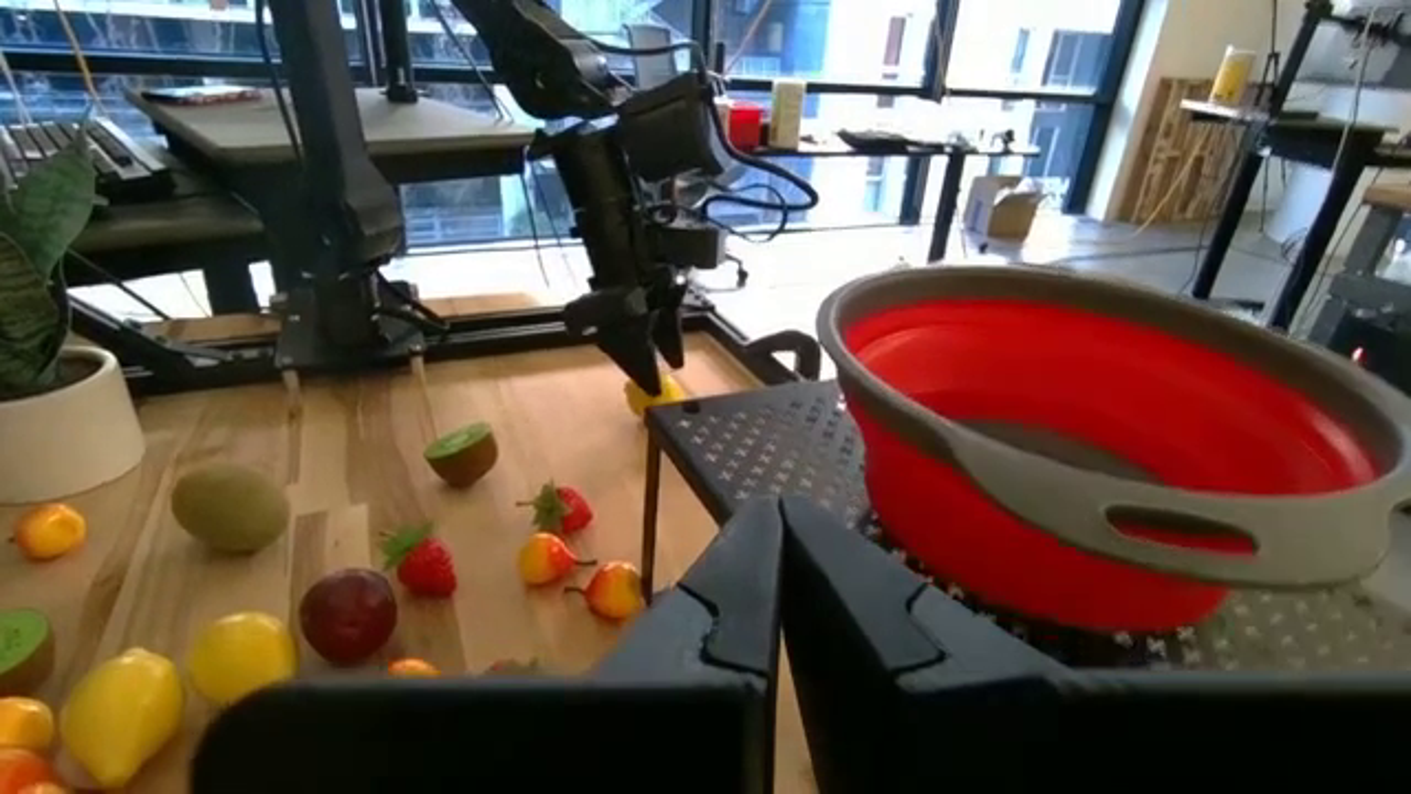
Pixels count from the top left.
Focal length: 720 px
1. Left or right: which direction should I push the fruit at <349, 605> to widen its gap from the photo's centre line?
Left.
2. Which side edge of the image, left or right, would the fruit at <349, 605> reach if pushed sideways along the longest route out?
Right.
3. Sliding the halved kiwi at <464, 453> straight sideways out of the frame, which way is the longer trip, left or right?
Right.
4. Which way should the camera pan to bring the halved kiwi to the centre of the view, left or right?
Left.
